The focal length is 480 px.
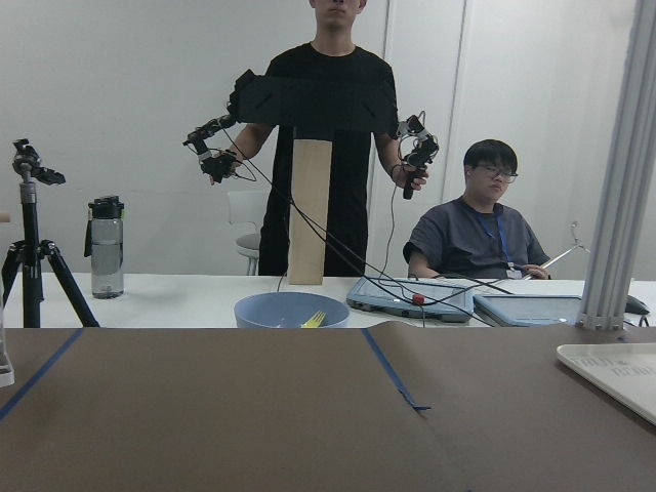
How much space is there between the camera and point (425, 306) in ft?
3.50

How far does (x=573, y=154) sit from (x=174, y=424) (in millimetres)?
2817

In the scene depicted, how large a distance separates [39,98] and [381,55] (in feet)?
5.47

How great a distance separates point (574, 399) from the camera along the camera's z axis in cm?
53.8

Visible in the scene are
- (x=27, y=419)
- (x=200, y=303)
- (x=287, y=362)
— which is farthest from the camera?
(x=200, y=303)

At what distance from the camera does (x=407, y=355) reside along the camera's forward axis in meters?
0.63

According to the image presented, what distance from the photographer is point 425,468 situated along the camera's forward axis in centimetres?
40.4

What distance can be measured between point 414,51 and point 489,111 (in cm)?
52.3

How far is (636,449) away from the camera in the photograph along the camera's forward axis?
0.45 metres

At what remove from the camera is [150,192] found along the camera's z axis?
236.8 centimetres

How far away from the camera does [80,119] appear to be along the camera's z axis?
7.418ft

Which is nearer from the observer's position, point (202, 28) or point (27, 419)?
point (27, 419)

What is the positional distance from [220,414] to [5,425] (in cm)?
18.9

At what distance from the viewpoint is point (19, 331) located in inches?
24.68

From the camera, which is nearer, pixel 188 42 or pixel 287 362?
pixel 287 362

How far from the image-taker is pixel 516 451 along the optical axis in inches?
17.17

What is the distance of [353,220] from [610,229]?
2.870 feet

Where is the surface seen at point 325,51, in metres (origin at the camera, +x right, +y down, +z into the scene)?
(-0.009, -0.583, 1.411)

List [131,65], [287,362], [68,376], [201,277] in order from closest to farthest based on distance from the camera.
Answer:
[68,376], [287,362], [201,277], [131,65]

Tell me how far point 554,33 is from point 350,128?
196.1cm

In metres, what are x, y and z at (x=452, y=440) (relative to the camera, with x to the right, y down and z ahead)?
(0.117, 0.180, 0.448)

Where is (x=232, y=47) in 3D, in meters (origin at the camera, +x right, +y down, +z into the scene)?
(-0.466, -0.974, 2.306)

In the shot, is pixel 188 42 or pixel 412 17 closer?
pixel 188 42
